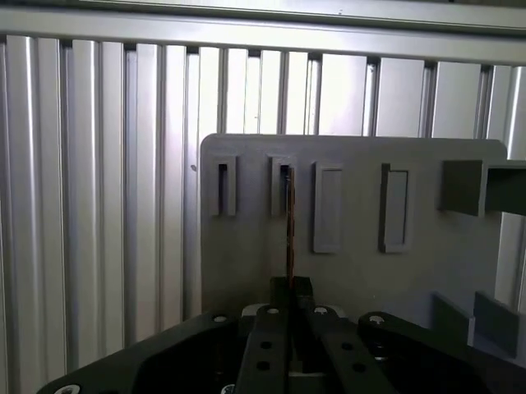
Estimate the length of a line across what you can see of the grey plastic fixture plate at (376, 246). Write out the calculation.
Actual size ≈ 20.5 cm
Opposite edges: (201, 227), (499, 234)
Size in the image = √((499 − 201)² + (234 − 227)²) = 298 px
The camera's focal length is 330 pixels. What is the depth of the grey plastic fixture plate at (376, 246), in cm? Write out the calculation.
Depth = focal length × actual size ÷ size in the image = 330 × 20.5 ÷ 298 = 22.7 cm
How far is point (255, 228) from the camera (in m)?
0.21
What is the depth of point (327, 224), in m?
0.21
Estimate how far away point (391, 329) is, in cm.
10.6
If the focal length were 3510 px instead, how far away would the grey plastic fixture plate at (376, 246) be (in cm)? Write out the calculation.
Depth = focal length × actual size ÷ size in the image = 3510 × 20.5 ÷ 298 = 241.5 cm
